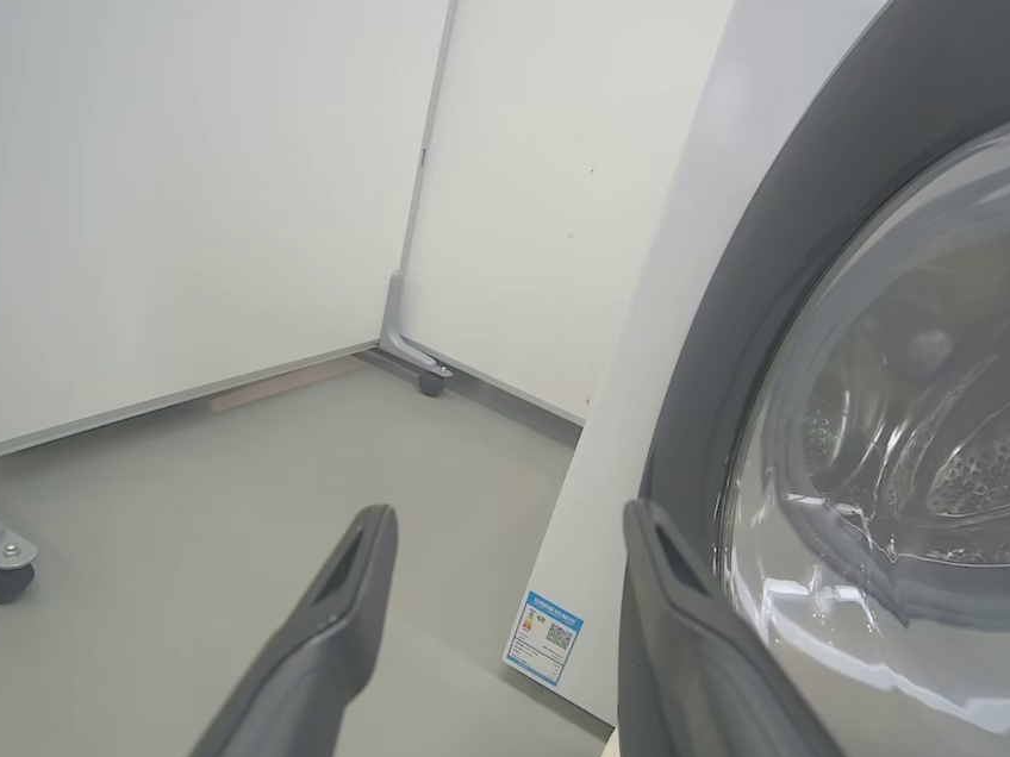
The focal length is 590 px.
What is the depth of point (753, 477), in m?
0.46
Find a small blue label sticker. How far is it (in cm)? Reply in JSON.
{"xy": [547, 637], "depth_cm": 60.2}
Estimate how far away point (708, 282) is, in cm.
42.1
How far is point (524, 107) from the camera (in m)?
1.02
